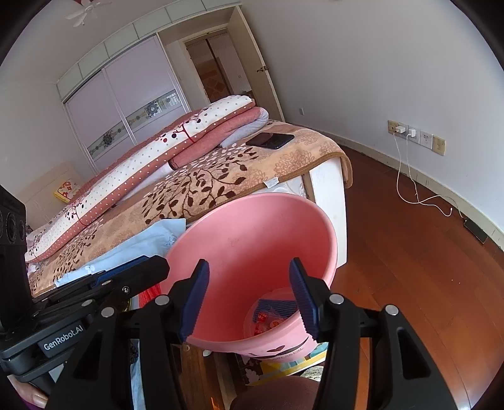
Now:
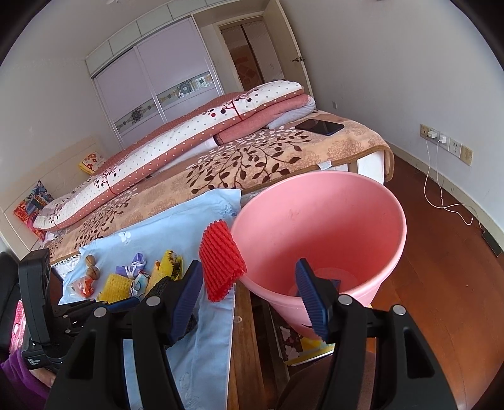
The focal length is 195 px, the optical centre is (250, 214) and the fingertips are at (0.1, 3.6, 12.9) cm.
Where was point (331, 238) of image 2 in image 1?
[279, 261]
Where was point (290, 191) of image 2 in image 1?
[224, 219]
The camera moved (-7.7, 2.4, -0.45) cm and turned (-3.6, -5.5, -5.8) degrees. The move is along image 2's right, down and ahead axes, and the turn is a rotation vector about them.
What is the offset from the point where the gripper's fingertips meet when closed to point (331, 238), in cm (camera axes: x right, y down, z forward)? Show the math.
Match in image 1: (279, 261)
Lens distortion: too large to triangulate
Depth by eye ≈ 34.8 cm
Right of the camera ≈ 15.6 cm
Down from the camera ≈ 4.7 cm
From the fingertips = (right, down, depth) − fingertips = (15.6, 4.7, 34.8) − (0.1, 3.6, 12.9) = (15.5, 1.1, 21.9) cm
Between the fingers? no
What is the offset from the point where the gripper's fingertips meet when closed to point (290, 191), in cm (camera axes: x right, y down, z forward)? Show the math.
Match in image 1: (224, 219)
Lens distortion: small
With the camera's turn undone = (224, 219) rotated by (3.6, 5.5, 5.8) degrees = (243, 205)
Shift in x = 243 − 290 = -47 px
Pixels from centre = 243 − 250 = -7 px
Depth = (focal length × move right − pixels from centre × move ahead) / shift = (195 × (-7.7) − (-7) × (-0.45)) / (-47) = (-1501.5 − 3.15) / (-47) = -1504.65 / (-47) = 32.0 cm
Right of the camera ≈ 6.7 cm
Down from the camera ≈ -3.7 cm
From the fingertips = (right, down, depth) − fingertips = (6.7, -3.7, 32.0) − (0.1, 3.6, 12.9) = (6.6, -7.3, 19.1) cm
Between the fingers? no
